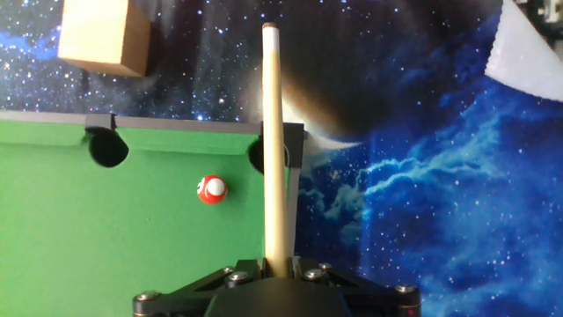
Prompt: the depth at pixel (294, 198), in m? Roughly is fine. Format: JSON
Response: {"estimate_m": 0.34}

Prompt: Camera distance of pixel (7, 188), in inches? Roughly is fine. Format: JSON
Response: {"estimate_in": 14}

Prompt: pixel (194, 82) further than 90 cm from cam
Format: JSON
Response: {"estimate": false}

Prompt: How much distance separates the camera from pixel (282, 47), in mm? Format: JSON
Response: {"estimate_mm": 408}

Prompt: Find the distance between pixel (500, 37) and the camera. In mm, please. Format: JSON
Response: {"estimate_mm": 370}

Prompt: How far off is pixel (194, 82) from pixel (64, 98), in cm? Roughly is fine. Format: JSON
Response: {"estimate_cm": 14}

